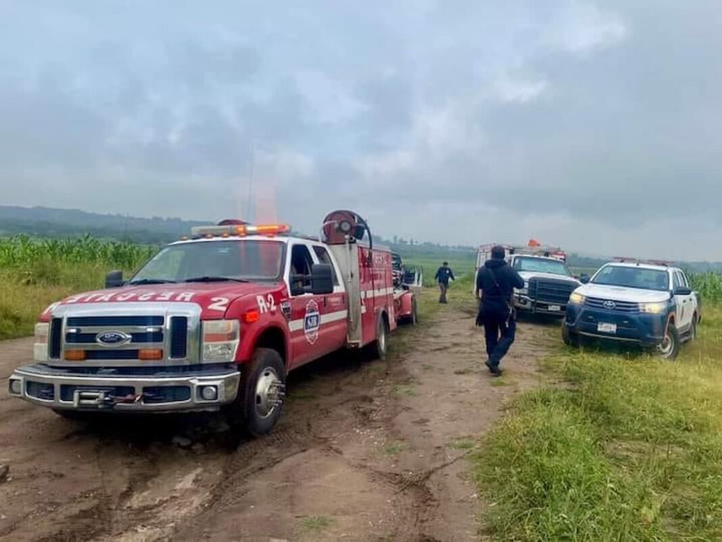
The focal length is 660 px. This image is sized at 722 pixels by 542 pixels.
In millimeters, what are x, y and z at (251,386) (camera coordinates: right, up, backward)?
(-989, -1035, -5957)

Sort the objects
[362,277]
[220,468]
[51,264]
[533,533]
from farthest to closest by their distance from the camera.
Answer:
1. [51,264]
2. [362,277]
3. [220,468]
4. [533,533]

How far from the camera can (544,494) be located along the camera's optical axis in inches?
172

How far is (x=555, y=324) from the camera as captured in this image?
1794 centimetres

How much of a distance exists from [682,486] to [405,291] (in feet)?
36.5

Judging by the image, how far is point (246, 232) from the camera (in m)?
7.93

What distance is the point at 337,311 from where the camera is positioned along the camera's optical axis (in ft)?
28.1

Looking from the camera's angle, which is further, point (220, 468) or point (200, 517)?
point (220, 468)

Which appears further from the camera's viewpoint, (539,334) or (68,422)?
(539,334)

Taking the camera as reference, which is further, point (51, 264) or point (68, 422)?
point (51, 264)

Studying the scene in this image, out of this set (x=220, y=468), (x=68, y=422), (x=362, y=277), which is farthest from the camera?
(x=362, y=277)

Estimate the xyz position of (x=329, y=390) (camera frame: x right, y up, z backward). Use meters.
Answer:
(-0.41, -1.54, -8.53)

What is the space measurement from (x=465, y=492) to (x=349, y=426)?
2128mm

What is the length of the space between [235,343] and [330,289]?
1935mm

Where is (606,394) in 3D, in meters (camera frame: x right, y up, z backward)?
(2.75, -1.38, -7.43)

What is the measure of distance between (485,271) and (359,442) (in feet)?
12.6

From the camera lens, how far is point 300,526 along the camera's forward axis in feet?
14.0

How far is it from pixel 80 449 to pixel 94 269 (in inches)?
709

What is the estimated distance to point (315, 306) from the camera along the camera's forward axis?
25.3ft

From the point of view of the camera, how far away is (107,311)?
18.6ft

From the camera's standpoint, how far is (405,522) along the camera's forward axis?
436cm

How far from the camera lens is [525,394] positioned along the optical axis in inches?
297

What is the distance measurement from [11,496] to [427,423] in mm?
3706
